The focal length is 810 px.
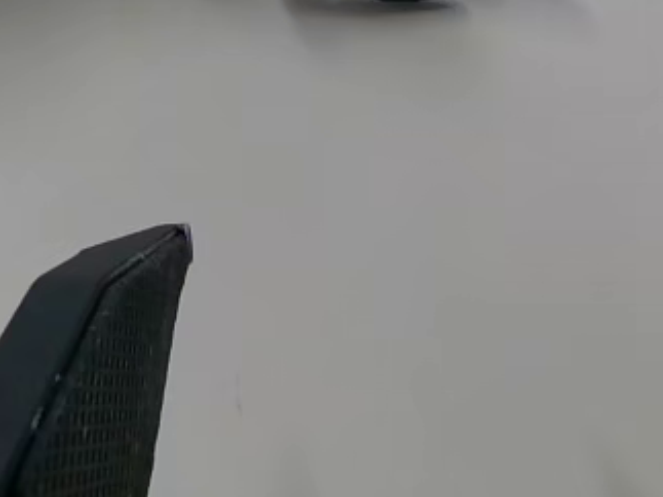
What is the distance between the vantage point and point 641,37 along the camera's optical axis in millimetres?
305

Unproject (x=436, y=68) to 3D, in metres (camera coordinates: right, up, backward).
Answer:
(0.038, 0.065, -0.286)

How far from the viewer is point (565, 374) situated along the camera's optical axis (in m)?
0.213

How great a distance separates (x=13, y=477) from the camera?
6.1 centimetres

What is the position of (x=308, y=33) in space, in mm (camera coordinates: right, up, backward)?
(-8, 79, -293)

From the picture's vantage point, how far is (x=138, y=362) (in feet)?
0.276

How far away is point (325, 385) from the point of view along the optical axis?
8.31 inches

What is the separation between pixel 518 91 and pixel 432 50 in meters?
0.035

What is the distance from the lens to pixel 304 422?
0.205 m

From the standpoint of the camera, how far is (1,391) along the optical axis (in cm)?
6.7

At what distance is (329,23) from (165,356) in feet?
0.733

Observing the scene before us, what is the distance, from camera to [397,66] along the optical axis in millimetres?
286

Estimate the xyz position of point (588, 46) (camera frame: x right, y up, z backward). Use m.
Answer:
(0.098, 0.077, -0.299)

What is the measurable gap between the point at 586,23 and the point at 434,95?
78 millimetres

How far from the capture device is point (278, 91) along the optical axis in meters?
0.276

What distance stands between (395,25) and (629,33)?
9.3cm
